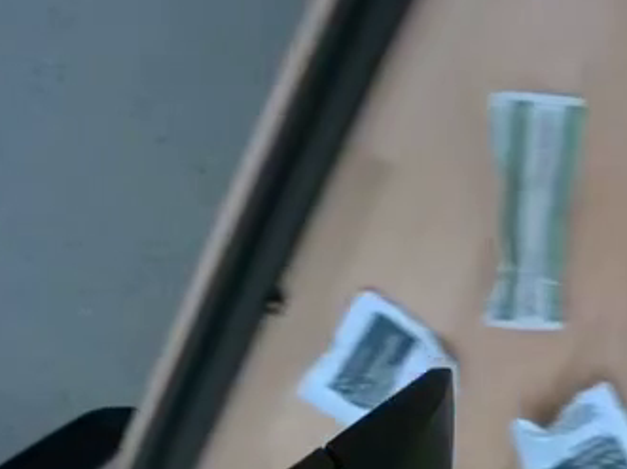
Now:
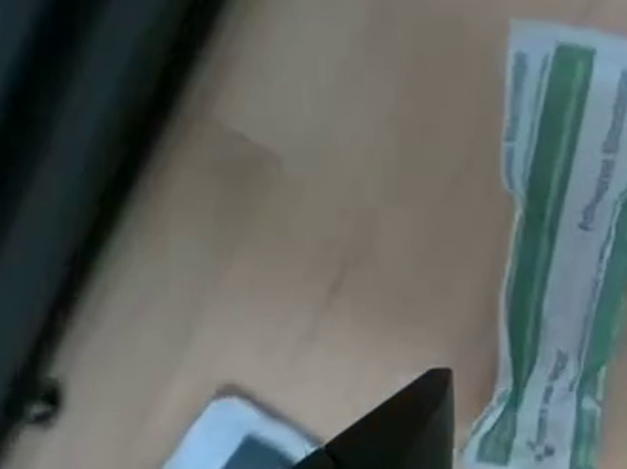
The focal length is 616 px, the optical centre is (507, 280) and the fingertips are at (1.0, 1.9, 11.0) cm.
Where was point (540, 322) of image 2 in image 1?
[521, 237]
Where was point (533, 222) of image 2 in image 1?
[511, 186]
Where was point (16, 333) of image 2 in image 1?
[269, 264]
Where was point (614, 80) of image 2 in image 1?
[542, 114]
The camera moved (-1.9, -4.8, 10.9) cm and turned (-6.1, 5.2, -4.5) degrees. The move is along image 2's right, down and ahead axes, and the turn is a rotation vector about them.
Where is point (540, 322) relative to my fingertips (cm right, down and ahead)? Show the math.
Match in image 1: (521, 237)
Lens distortion: small
Corrected for the turn = (521, 237) rotated by (6.1, -5.2, 4.5) degrees = (471, 169)
Shift in y = 169 - 322 = -153 px
Pixels from centre = 169 - 280 = -111 px
Depth = (focal length × move down - pixels from centre × move ahead) / shift = (616 × (-4.8) - (-111) × 10.9) / (-153) = (-2956.8 - (-1209.9)) / (-153) = -1746.9 / (-153) = 11.4 cm
Right of the camera = (x - centre x) × depth / focal length = (540 - 507) × 11.4 / 616 = 0.6 cm
Down from the camera = (y - centre y) × depth / focal length = (322 - 280) × 11.4 / 616 = 0.8 cm
Offset = (right, down, depth) - fingertips = (0.6, 0.8, 11.4) - (1.0, 1.9, 11.0) = (-0.4, -1.1, 0.4) cm
Would closing now pinch that exact spot? maybe
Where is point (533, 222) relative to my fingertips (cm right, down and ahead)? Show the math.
Match in image 1: (511, 186)
Lens distortion: small
Corrected for the turn = (511, 186) rotated by (6.1, -5.2, 4.5) degrees = (465, 116)
Shift in y = 116 - 222 = -106 px
Pixels from centre = 116 - 280 = -164 px
Depth = (focal length × move down - pixels from centre × move ahead) / shift = (616 × (-4.8) - (-164) × 10.9) / (-106) = (-2956.8 - (-1787.6)) / (-106) = -1169.2 / (-106) = 11.0 cm
Right of the camera = (x - centre x) × depth / focal length = (533 - 507) × 11.0 / 616 = 0.5 cm
Down from the camera = (y - centre y) × depth / focal length = (222 - 280) × 11.0 / 616 = -1.0 cm
Offset = (right, down, depth) - fingertips = (0.5, -1.0, 11.0) - (1.0, 1.9, 11.0) = (-0.5, -2.9, 0.0) cm
Would closing now pinch that exact spot? no
